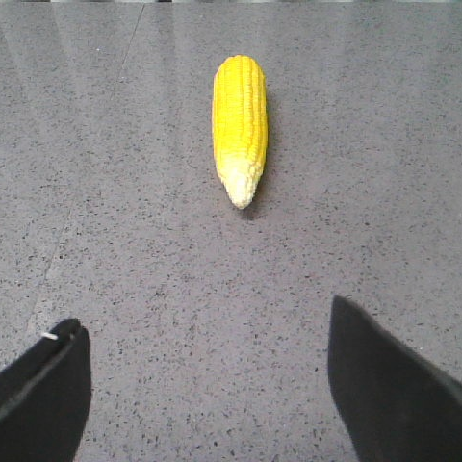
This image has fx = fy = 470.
(1) how far the corn from gripper fingers
I need it in inches.
Solution: 12.8
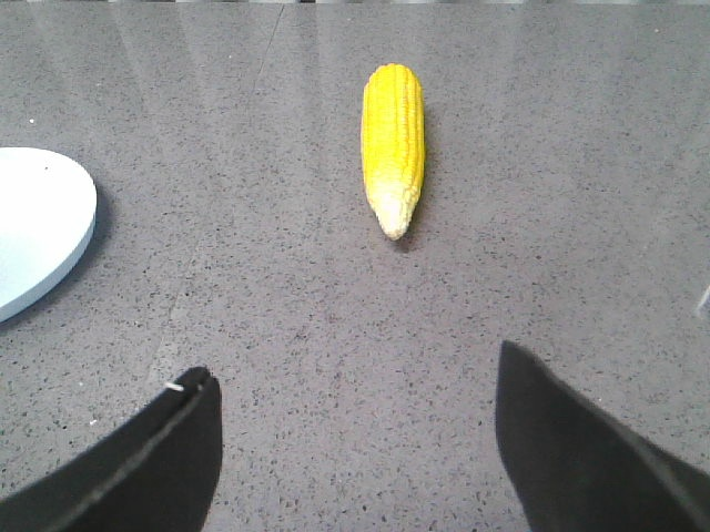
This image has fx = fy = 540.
(2) how far the corn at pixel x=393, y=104 from gripper fingers
I need it in inches.
Solution: 13.2
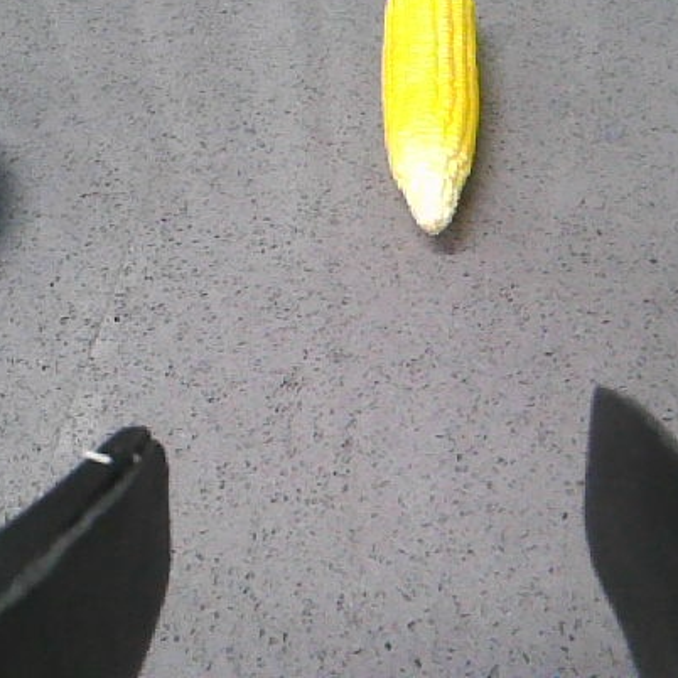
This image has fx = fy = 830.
(3) how far the corn from gripper fingers
I need it in inches.
Solution: 12.9
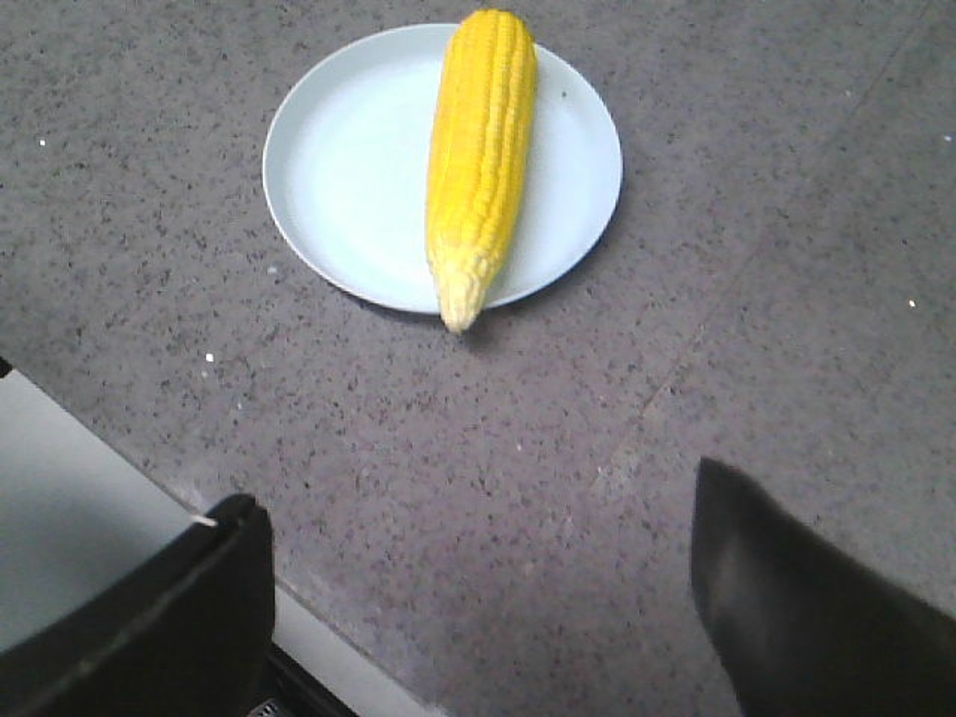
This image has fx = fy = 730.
(4) how far the corn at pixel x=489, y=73 from gripper fingers
I need it in inches.
Solution: 11.6
